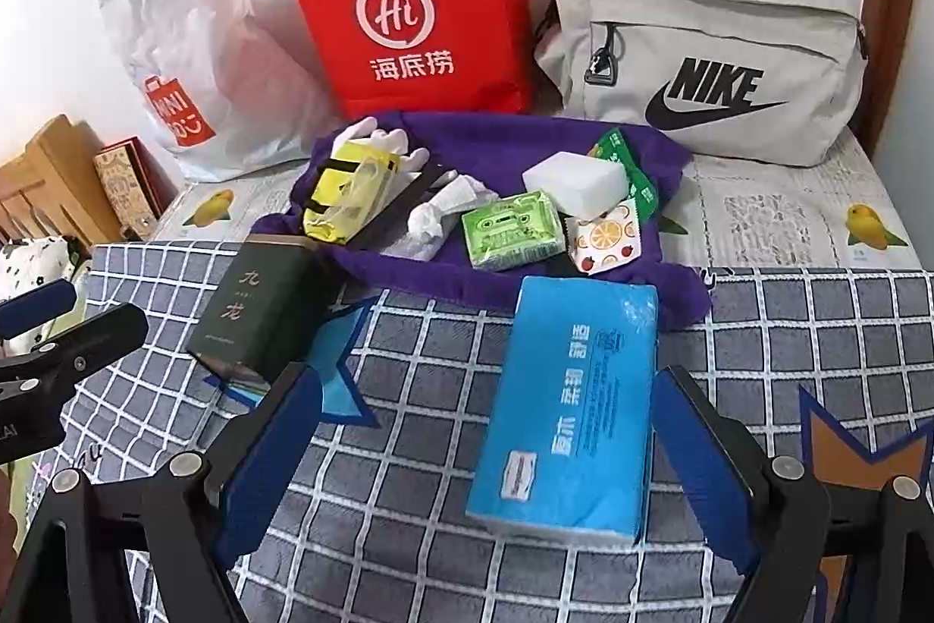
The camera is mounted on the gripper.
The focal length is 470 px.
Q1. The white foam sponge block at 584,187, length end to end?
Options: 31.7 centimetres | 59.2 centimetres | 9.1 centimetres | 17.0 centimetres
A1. 9.1 centimetres

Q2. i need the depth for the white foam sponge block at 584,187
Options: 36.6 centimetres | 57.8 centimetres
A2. 36.6 centimetres

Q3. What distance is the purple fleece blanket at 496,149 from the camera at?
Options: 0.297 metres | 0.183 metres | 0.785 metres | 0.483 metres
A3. 0.483 metres

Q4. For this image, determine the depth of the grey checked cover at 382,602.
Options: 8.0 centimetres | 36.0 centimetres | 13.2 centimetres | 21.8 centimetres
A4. 21.8 centimetres

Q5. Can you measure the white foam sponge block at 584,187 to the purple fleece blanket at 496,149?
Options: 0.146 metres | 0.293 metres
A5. 0.146 metres

